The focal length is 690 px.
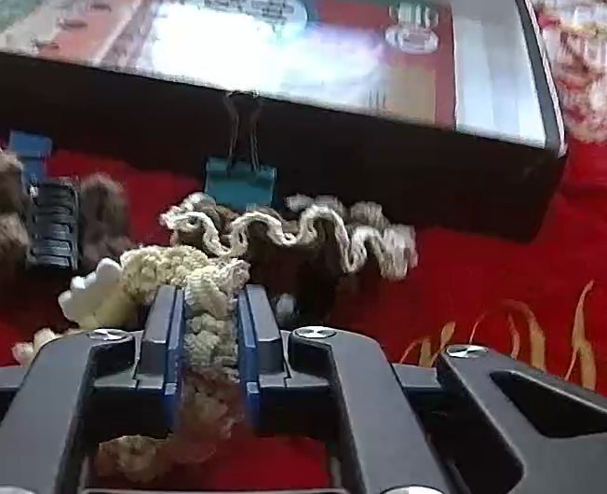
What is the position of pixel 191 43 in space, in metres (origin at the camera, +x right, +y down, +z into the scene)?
(-0.057, -0.104, 0.343)

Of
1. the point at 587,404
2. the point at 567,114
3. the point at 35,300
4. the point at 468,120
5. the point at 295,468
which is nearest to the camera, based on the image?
the point at 587,404

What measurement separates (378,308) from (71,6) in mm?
264

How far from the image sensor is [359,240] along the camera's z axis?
19.4cm

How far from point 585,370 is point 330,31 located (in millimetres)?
236

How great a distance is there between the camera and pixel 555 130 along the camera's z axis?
0.250 meters

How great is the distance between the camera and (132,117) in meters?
0.255

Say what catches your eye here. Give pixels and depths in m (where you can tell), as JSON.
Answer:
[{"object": "cream crocheted scrunchie", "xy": [188, 282]}, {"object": "black hair clip", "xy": [54, 222], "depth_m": 0.200}]

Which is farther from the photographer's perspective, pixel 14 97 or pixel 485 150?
pixel 14 97

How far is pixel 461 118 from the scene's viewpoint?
30.8 cm

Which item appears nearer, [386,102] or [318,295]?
[318,295]

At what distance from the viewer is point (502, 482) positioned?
7.0cm

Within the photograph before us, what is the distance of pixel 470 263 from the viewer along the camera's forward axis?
0.802 ft

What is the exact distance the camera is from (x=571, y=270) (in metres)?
0.246

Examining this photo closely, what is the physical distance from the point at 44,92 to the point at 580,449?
0.243m

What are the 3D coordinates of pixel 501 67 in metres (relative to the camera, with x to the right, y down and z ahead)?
(0.104, -0.089, 0.342)

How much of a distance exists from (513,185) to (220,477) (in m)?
0.144

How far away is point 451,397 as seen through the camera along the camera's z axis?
0.286 feet
